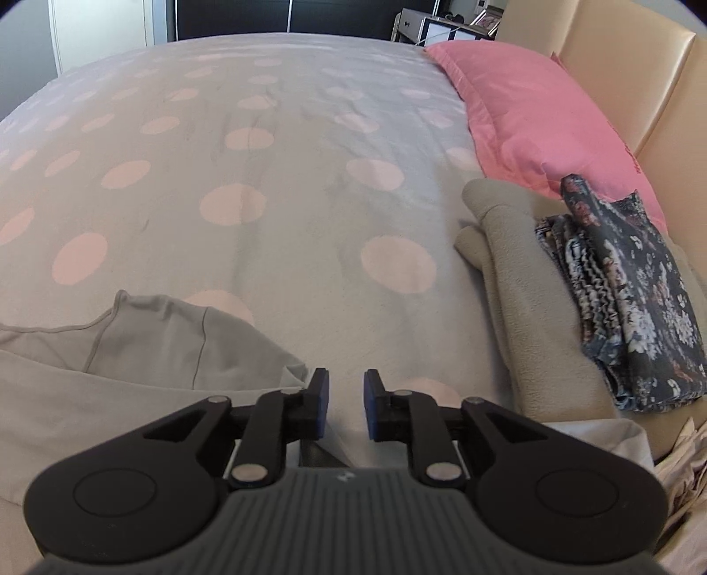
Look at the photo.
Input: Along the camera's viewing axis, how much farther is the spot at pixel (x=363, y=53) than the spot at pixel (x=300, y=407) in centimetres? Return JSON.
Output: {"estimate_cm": 72.7}
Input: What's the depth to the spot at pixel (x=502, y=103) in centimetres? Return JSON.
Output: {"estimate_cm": 51.8}
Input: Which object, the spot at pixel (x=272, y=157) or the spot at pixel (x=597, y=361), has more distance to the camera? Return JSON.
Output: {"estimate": "spot at pixel (x=272, y=157)"}
